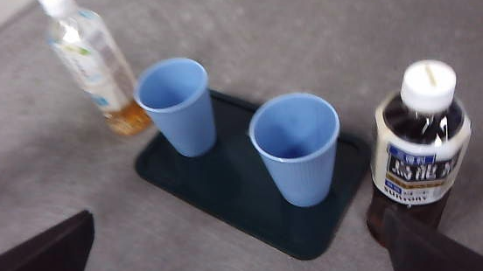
Reading the scene right to left like a line of text, which comes first, the cup or the bottle at x=80, y=38? Answer: The cup.
If I want to set a napkin beside the bottle at x=80, y=38 on the side away from the cup, which side of the bottle at x=80, y=38 is that in the image, right or left? Answer: Left.
